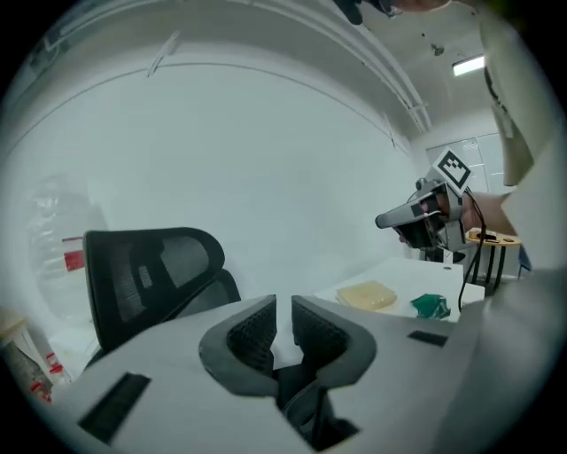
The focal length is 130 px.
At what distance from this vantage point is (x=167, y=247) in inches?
10.27

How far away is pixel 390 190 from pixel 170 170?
172.1cm

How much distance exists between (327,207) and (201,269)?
0.699 meters

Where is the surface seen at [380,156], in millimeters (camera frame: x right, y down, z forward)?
(996, -727, 1099)

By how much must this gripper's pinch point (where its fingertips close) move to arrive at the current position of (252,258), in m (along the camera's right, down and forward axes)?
(-0.145, 0.087, 0.475)

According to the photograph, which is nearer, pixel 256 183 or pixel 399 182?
pixel 256 183

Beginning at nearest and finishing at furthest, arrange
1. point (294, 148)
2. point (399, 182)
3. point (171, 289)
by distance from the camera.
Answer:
point (171, 289)
point (294, 148)
point (399, 182)

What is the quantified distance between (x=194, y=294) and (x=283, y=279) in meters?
0.441

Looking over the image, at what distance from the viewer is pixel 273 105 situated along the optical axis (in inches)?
24.39

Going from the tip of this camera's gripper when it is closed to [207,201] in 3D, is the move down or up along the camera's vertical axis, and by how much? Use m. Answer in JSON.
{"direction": "up", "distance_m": 0.159}

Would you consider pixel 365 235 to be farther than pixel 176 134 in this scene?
Yes

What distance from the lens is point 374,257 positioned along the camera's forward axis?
0.965m

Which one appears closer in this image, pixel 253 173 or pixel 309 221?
pixel 253 173

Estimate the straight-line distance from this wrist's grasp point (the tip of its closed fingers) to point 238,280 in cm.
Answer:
52.4

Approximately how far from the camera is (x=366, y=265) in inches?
36.16

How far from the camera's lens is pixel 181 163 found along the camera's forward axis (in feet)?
1.478

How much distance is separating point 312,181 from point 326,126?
0.478m

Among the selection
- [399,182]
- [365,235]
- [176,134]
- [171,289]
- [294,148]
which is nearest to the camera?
[171,289]

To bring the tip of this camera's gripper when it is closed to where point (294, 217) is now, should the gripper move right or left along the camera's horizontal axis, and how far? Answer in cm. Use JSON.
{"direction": "right", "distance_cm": 4.9}

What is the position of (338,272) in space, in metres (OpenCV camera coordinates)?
(0.349, 0.286, 0.782)

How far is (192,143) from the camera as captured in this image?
0.464 meters

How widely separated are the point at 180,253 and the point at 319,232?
0.646 metres

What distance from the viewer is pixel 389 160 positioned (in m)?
1.181

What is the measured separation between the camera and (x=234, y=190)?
0.552 metres

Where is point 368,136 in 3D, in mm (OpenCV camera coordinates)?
(829, -894, 1029)

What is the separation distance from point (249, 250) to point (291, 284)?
284 millimetres

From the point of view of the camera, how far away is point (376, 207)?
0.993 meters
